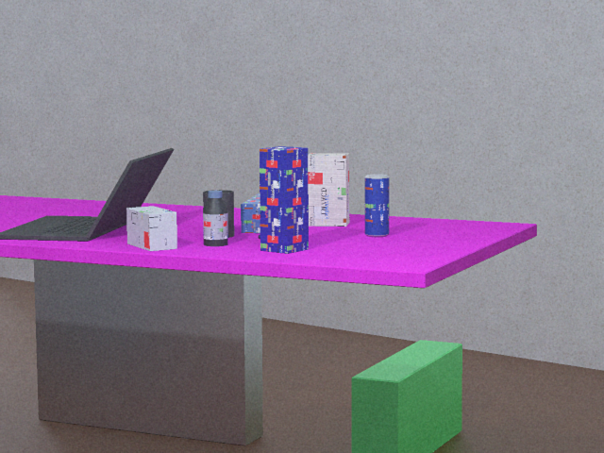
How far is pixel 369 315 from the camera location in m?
6.76

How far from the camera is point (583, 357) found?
20.035 ft

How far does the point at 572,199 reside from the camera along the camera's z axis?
6059mm

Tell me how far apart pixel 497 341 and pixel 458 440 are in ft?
4.34

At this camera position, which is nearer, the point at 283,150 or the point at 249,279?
the point at 283,150

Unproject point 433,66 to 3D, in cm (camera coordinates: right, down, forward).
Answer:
(55.0, -66.9, 640.1)

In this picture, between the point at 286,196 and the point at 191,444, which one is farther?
the point at 191,444

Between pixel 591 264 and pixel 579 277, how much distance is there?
7.6cm

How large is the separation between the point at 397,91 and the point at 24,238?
3406mm

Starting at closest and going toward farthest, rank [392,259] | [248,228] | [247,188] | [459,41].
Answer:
[392,259] < [248,228] < [459,41] < [247,188]

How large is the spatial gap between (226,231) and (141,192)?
1.192 feet

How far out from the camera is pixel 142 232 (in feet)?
10.48

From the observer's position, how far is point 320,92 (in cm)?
679.4

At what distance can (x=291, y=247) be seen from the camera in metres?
3.13

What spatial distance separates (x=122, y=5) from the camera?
7.51m

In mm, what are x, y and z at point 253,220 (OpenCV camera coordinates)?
(-108, -14, 3412)

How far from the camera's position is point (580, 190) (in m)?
6.03

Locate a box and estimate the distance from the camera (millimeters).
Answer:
[152, 228], 3161 millimeters
